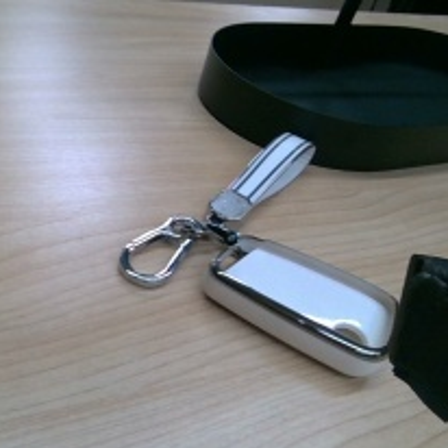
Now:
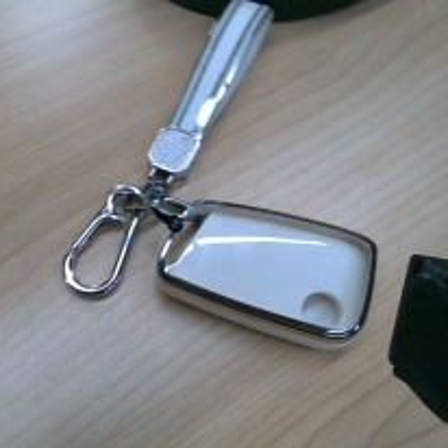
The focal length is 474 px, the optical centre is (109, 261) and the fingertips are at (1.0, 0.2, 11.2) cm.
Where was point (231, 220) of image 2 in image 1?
[276, 257]
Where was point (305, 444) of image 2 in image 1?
out of view
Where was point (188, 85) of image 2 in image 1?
[246, 170]
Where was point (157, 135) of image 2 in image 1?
[218, 194]
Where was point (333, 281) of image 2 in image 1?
[362, 320]
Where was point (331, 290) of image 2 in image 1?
[359, 326]
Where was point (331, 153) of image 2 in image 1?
[355, 249]
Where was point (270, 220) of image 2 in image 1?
[310, 264]
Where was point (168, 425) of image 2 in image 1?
[196, 400]
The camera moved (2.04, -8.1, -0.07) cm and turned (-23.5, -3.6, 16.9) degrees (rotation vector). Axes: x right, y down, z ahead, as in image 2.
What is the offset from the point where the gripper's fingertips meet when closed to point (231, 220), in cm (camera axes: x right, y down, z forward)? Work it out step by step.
Match in image 1: (276, 257)
Lens distortion: small
With the camera's turn undone = (276, 257) rotated by (23.5, 3.6, -16.9) degrees = (291, -14)
Shift in y = -14 - 220 = -234 px
Pixels from centre = -14 - 261 = -275 px
Depth = (focal length * move down - pixels from centre * move ahead) / shift = (474 * (-8.1) - (-275) * (-0.07)) / (-234) = (-3839.4 - 19.25) / (-234) = -3858.65 / (-234) = 16.5 cm
Right of the camera = (x - centre x) * depth / focal length = (231 - 109) * 16.5 / 474 = 4.2 cm
Down from the camera = (y - centre y) * depth / focal length = (220 - 261) * 16.5 / 474 = -1.4 cm
Offset = (right, down, depth) - fingertips = (4.2, -1.4, 16.5) - (1.0, 0.2, 11.2) = (3.2, -1.6, 5.3) cm
Between the fingers? no
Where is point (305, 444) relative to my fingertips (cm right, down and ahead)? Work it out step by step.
Match in image 1: out of view, so can't triangulate
Depth ≈ 14.5 cm
Right of the camera = (x - centre x) * depth / focal length = (305 - 109) * 14.5 / 474 = 6.0 cm
Down from the camera = (y - centre y) * depth / focal length = (444 - 261) * 14.5 / 474 = 5.6 cm
Offset = (right, down, depth) - fingertips = (6.0, 5.6, 14.5) - (1.0, 0.2, 11.2) = (5.0, 5.4, 3.3) cm
Between the fingers? no
